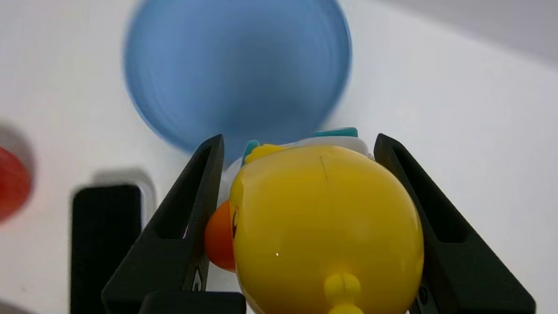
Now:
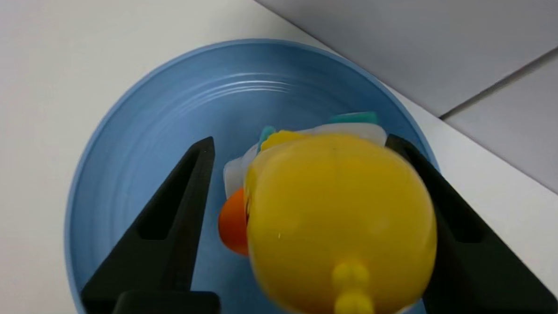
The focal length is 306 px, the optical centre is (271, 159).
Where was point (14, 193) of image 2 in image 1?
[82, 92]
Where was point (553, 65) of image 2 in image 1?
out of view
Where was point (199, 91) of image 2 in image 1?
[189, 4]
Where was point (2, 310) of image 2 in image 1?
[94, 161]
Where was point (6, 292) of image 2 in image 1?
[94, 150]
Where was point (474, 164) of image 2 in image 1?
[372, 18]
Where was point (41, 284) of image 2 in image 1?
[115, 141]
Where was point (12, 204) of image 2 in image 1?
[83, 99]
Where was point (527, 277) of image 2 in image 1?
on the gripper
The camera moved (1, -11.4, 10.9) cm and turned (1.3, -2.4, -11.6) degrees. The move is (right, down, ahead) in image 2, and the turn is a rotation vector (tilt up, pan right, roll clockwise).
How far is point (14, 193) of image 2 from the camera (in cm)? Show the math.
In image 1: (82, 92)
Lens distortion: small
With the camera's turn undone = (82, 92) rotated by (-1.3, 2.4, 11.6) degrees = (116, 66)
Shift in y = 66 − 193 = -127 px
Pixels from centre = 66 − 159 = -93 px
Depth = (focal length × move down − pixels from centre × move ahead) ÷ shift = (306 × (-11.4) − (-93) × 10.9) ÷ (-127) = (-3488.4 − (-1013.7)) ÷ (-127) = -2474.7 ÷ (-127) = 19.5 cm
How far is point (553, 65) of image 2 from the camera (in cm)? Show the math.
In image 1: out of view, so can't triangulate
Depth ≈ 11.9 cm
